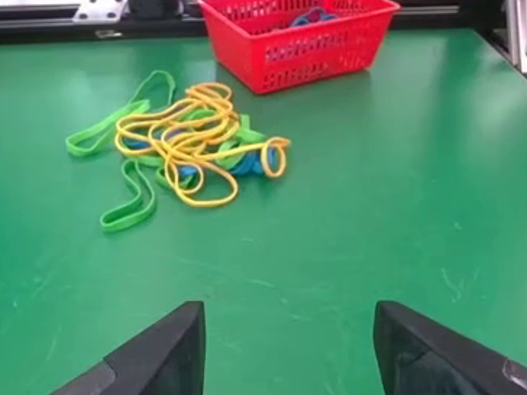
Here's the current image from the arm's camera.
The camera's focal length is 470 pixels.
fingers-to-red basket near (278, 57) vertical offset, tool frame: 6.8 centimetres up
forward reach from the jaw tips to the red basket near (278, 57): 31.8 centimetres
